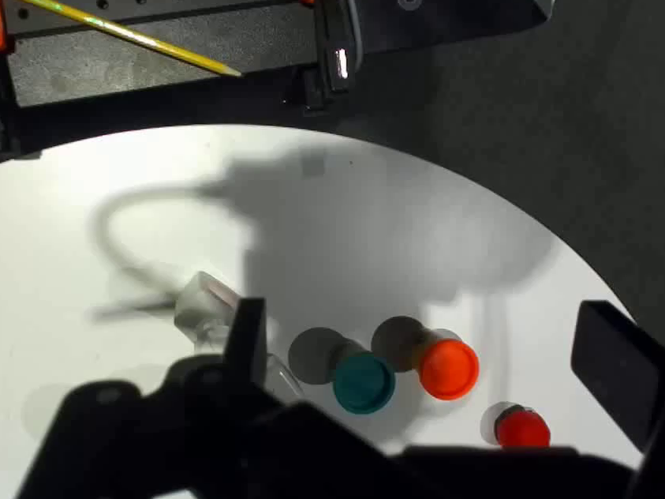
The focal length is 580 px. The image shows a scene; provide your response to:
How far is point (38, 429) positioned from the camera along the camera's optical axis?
1.524 feet

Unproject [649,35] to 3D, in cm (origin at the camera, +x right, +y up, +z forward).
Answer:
(70.5, 47.8, 130.8)

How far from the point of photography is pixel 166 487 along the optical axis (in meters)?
0.11

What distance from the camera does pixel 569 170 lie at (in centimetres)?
132.7

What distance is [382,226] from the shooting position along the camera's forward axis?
497 mm

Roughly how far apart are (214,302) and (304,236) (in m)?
0.10

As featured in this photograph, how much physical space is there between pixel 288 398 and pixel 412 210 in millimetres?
190

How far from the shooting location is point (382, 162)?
1.592 feet

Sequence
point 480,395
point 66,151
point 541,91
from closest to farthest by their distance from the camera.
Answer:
point 66,151, point 480,395, point 541,91

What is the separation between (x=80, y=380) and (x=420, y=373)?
27.7 cm

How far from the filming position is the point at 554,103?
129.4 cm

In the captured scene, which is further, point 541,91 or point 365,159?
point 541,91

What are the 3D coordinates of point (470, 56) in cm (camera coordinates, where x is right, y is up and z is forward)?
(29.4, 41.4, 124.3)

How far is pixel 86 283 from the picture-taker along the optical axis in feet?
1.49

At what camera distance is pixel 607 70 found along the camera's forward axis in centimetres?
130.4

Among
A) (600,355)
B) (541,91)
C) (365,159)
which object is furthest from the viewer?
(541,91)

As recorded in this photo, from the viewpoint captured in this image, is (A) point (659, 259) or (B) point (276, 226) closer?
(B) point (276, 226)

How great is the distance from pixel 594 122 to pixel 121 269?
1185mm

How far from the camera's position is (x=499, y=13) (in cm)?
47.3

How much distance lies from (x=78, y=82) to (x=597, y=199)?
1.23 meters

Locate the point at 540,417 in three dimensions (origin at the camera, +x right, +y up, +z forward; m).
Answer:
(0.190, -0.153, 0.539)

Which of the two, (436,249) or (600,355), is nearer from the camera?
(600,355)

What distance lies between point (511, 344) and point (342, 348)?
0.16 metres
